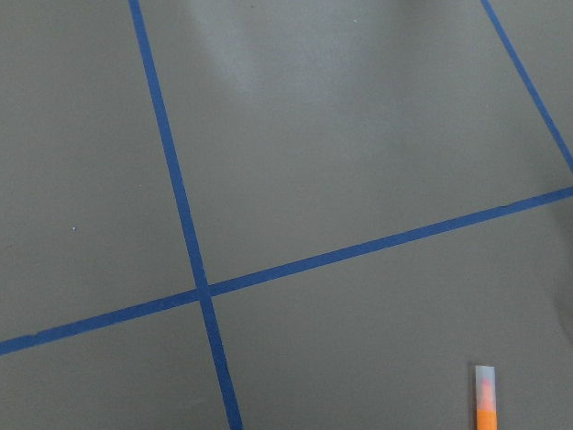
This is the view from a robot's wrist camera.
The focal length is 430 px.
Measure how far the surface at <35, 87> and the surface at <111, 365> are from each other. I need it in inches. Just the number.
10.5

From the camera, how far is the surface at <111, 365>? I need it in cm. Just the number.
33.9

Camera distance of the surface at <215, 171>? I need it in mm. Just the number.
398

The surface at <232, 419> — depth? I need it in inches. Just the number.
13.3

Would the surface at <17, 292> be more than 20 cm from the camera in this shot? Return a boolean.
True

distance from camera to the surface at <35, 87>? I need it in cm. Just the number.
40.1

